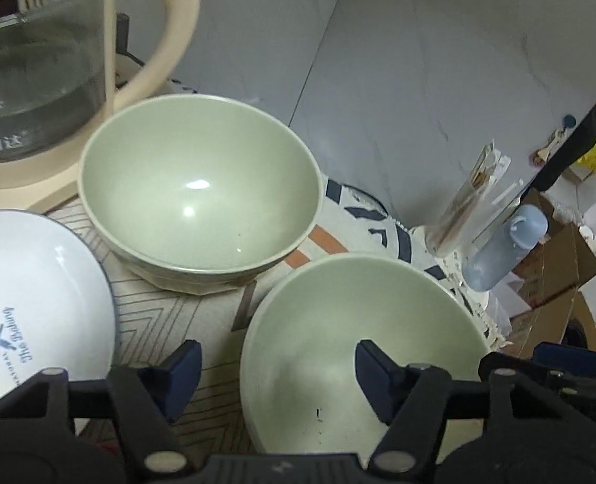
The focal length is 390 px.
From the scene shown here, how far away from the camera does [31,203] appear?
0.756 ft

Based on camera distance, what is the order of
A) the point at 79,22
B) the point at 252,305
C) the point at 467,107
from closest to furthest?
the point at 79,22 < the point at 252,305 < the point at 467,107

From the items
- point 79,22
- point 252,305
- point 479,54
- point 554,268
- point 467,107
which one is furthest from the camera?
point 554,268

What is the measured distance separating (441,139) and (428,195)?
0.155m

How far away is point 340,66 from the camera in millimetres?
874

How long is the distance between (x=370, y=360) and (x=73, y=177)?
0.244m

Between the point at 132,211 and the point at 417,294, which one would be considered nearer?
the point at 417,294

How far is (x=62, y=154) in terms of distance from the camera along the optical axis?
9.42 inches

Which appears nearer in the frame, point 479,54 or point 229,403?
point 229,403

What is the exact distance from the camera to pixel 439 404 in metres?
0.081

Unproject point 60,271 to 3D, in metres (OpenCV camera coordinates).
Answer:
(-0.150, 0.018, 0.215)

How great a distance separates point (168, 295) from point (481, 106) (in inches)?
29.31

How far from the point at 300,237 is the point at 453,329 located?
4.35 inches

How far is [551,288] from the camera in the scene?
0.865 m

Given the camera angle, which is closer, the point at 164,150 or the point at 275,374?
the point at 275,374

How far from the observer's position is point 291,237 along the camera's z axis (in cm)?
23.7

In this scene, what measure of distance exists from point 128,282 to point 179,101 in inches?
5.25

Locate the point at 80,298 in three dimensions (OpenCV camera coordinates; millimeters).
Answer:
(-133, 34, 212)

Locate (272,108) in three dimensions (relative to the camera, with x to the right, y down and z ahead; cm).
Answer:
(-5.9, -32.5, 91.3)

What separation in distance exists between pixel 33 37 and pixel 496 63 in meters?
0.775

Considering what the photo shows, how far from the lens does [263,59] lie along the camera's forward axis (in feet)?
2.388

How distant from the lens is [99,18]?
20.0cm

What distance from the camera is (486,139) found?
0.759 m
